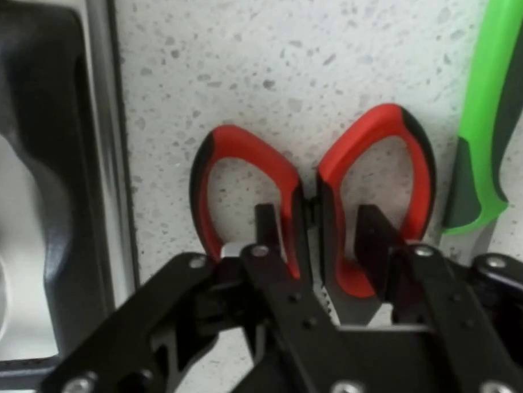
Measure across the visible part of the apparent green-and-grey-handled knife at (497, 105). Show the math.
Physical size: about 2.0 cm
Endpoints: (464, 97), (521, 112)
Size in pixels = sqrt((521 - 464)^2 + (112 - 97)^2) = 59 px
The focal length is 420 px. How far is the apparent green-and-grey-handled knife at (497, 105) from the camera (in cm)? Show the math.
Depth = focal length * physical size / size in pixels = 420 * 2.0 / 59 = 14.2 cm
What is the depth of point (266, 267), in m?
0.118
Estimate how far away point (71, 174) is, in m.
0.127
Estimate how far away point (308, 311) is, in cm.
9.3
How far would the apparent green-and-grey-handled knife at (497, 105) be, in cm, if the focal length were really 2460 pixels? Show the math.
Depth = focal length * physical size / size in pixels = 2460 * 2.0 / 59 = 83.4 cm
